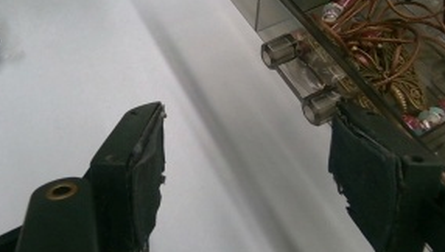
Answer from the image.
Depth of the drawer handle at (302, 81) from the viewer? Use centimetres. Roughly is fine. 11 centimetres
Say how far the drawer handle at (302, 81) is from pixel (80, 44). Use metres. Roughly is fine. 0.17 metres
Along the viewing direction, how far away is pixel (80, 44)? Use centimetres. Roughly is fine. 22 centimetres
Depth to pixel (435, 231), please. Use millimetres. 69 millimetres
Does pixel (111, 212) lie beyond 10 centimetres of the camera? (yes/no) no
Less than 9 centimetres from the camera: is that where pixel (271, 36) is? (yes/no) no
